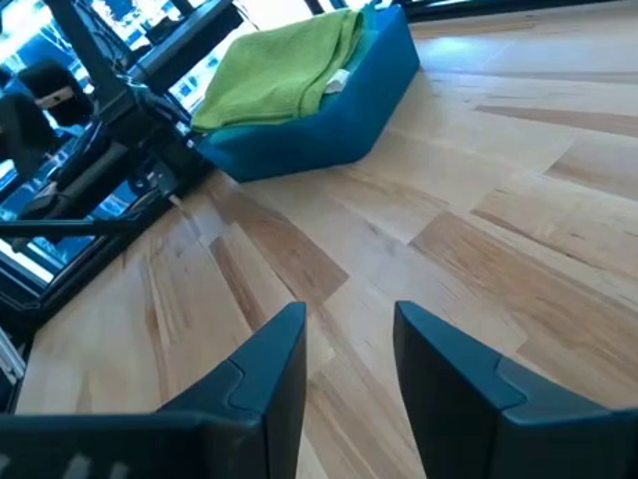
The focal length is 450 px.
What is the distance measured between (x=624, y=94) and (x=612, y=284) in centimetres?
15.7

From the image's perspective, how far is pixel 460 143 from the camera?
37.6cm

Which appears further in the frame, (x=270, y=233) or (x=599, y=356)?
(x=270, y=233)

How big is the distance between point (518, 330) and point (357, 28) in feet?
1.23

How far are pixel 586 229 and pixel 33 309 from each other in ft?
2.45

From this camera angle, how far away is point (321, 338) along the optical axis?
1.036 ft

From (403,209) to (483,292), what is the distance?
0.12 metres

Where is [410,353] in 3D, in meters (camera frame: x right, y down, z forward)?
(0.019, 0.023, 0.092)

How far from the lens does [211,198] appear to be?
2.081 ft

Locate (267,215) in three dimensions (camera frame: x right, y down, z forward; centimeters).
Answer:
(-5.6, -2.7, 49.4)

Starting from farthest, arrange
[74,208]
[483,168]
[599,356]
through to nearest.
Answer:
[74,208], [483,168], [599,356]

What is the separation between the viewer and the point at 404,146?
1.394 feet

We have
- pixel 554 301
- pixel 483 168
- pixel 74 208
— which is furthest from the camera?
pixel 74 208

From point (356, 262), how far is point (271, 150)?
8.46 inches

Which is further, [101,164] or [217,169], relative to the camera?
[101,164]

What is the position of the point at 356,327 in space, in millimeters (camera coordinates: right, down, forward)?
(25, 59, 303)

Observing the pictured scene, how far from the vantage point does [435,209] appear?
0.34m

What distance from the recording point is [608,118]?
0.30 meters

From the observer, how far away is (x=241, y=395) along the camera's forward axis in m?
0.06

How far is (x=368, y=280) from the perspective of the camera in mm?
327

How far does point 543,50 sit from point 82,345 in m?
0.60

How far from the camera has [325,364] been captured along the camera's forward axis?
296 millimetres
